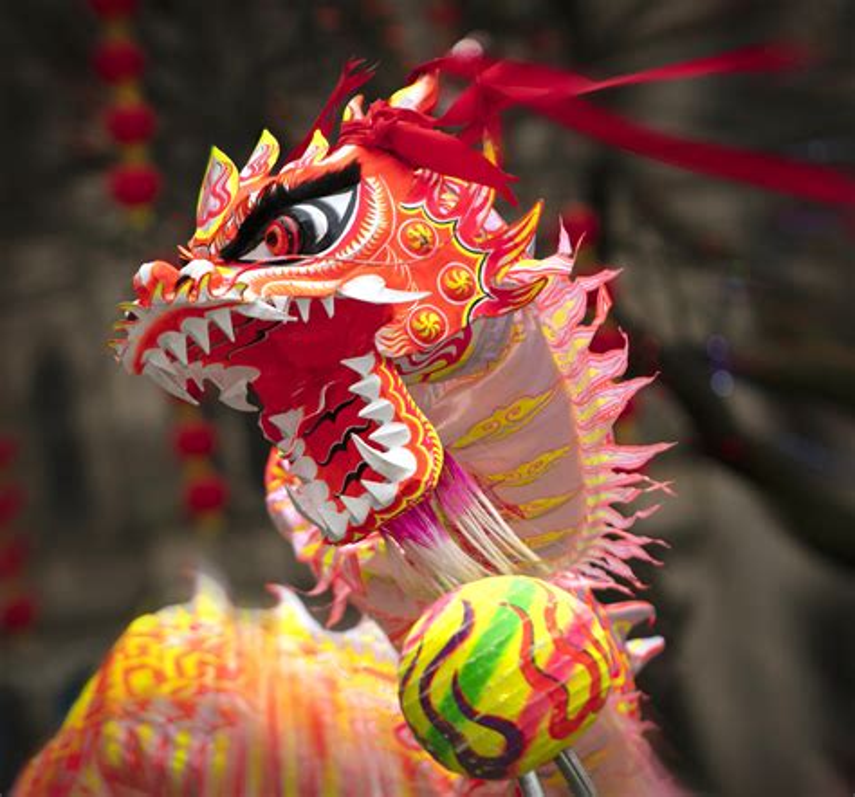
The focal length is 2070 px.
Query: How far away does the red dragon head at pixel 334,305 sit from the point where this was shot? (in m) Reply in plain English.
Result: 3.18 m.
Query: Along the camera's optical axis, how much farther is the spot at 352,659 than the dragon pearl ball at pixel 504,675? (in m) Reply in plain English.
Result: 0.64 m.
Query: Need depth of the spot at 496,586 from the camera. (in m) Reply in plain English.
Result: The camera is 3.09 m from the spot at 496,586.
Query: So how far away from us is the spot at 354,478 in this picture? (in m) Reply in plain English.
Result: It's 3.16 m away.
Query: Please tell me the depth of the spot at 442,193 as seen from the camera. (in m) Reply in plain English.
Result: 3.31 m from the camera.
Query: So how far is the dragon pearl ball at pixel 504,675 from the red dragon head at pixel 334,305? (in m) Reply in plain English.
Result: 0.62 m or so.
